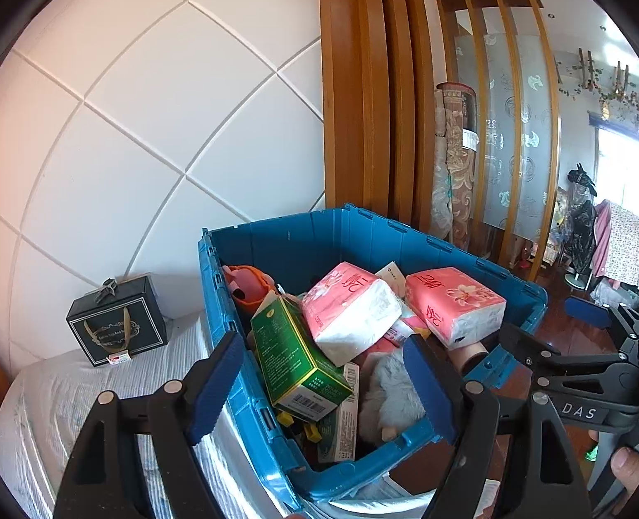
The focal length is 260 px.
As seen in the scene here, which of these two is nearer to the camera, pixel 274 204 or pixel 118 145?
pixel 118 145

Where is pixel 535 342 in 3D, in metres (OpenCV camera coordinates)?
(0.123, 0.046, 0.101)

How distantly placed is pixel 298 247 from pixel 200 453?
533mm

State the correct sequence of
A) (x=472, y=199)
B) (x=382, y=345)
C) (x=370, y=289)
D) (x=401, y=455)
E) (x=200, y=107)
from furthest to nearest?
(x=472, y=199) → (x=200, y=107) → (x=382, y=345) → (x=370, y=289) → (x=401, y=455)

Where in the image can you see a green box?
(297, 356)

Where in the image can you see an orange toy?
(248,286)

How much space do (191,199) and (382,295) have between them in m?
0.608

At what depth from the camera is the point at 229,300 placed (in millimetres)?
289

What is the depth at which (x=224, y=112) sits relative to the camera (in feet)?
1.930

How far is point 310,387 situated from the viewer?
0.184 metres

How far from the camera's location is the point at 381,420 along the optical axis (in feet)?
0.563

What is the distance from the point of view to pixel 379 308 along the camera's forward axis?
0.226 metres

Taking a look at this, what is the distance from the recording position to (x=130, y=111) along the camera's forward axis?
0.438 m

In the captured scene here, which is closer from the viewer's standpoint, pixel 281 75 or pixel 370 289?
pixel 370 289

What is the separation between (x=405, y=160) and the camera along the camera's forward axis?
0.823m

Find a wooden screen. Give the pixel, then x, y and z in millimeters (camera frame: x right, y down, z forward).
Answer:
[363,112], at (138, -465, 703)

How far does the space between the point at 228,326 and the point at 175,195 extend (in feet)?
1.728

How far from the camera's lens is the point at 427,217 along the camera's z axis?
3.285ft

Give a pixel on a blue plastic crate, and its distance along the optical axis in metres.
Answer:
(305, 245), 0.667 metres

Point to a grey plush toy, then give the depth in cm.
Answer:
(390, 395), 18.5 cm

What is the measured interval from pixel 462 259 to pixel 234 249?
1.598ft

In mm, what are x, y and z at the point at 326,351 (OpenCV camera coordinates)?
(6, 84, 223)

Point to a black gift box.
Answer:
(117,324)
